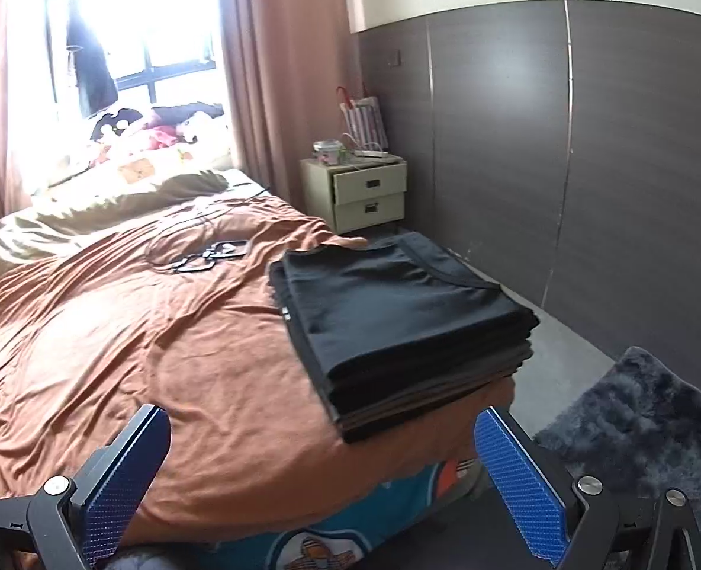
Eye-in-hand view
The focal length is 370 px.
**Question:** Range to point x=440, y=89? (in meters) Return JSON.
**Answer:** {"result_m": 1.71}

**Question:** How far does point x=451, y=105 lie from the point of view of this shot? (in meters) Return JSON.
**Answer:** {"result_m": 1.70}

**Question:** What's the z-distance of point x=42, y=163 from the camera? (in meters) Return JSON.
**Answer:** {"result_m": 1.26}

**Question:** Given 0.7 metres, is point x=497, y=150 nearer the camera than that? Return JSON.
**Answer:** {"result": false}

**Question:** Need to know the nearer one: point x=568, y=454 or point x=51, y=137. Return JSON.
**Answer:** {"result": "point x=568, y=454"}

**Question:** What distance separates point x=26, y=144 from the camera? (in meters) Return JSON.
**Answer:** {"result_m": 1.16}

